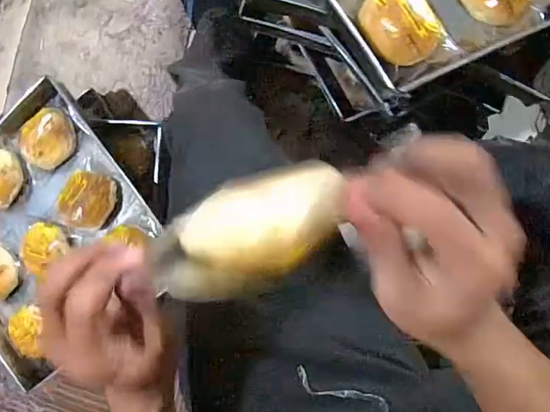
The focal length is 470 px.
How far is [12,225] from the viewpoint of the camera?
2.501 ft

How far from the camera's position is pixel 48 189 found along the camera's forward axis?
2.503ft

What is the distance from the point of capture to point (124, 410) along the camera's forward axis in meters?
0.289

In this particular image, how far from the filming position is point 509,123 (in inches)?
34.86

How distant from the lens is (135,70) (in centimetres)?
89.1

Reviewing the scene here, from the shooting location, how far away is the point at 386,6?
46.8 cm

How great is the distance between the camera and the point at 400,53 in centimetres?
47.5

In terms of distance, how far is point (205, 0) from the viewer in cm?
76.2
